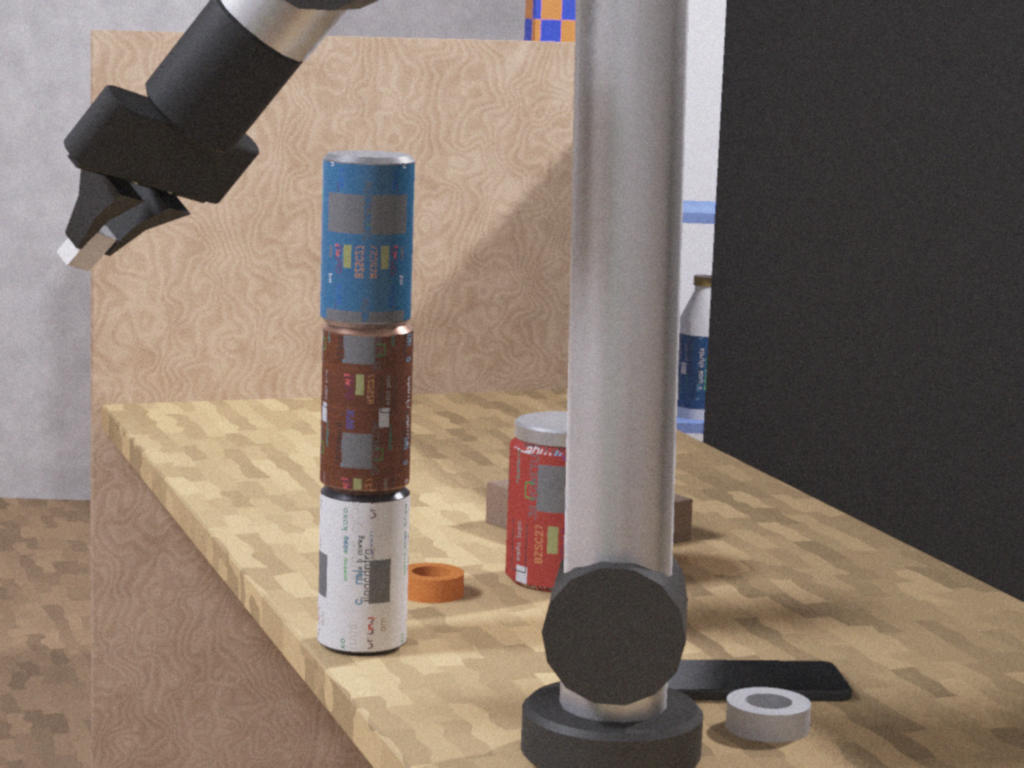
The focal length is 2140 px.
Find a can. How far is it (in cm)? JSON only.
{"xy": [363, 572], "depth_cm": 155.9}
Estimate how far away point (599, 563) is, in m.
1.33
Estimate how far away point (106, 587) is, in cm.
248.8
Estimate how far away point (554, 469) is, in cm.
173.3
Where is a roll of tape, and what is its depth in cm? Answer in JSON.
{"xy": [768, 714], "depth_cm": 142.3}
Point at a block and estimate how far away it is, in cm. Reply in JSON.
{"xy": [88, 250], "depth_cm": 135.4}
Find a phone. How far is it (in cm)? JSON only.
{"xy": [762, 675], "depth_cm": 153.8}
